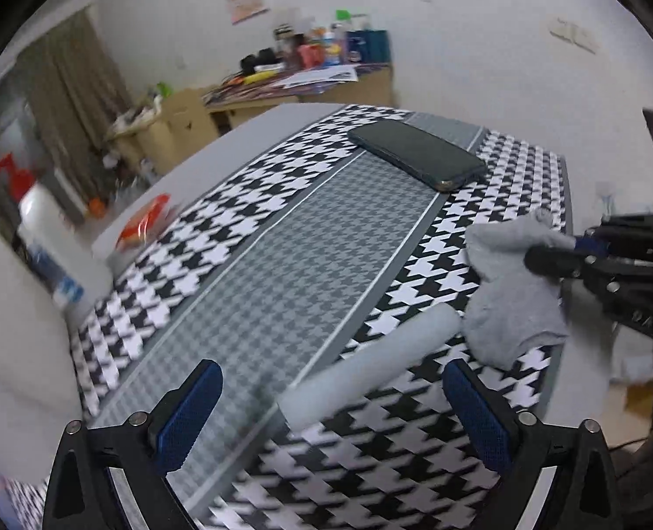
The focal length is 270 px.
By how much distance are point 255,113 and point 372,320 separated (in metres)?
0.777

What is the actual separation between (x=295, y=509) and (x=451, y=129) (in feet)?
1.407

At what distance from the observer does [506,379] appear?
4.57 inches

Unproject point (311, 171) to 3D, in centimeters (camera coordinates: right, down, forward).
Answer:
(-1.6, -10.1, 28.1)

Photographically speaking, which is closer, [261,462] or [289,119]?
[261,462]

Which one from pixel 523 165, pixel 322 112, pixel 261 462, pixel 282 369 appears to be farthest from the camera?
pixel 322 112

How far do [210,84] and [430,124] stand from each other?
178.9 centimetres

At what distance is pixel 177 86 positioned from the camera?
1.600m

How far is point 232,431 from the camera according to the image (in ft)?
0.410

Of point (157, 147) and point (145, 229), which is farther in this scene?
point (157, 147)

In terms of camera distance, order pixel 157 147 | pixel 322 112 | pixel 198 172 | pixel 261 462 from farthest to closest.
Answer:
pixel 157 147, pixel 322 112, pixel 198 172, pixel 261 462

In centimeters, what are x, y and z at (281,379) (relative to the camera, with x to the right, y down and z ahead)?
(-2.6, 6.5, 14.3)

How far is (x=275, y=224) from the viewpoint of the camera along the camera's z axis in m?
0.231

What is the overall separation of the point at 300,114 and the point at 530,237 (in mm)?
426

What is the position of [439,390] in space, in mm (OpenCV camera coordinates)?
(60, 66, 123)

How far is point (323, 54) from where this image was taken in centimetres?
84.3

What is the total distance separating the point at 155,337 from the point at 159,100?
5.847 feet

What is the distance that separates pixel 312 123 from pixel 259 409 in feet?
1.301

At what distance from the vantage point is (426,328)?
0.132 meters

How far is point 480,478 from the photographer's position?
86 mm

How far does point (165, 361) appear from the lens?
0.528ft

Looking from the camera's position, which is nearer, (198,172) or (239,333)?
(239,333)

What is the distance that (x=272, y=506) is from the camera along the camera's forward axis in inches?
3.72
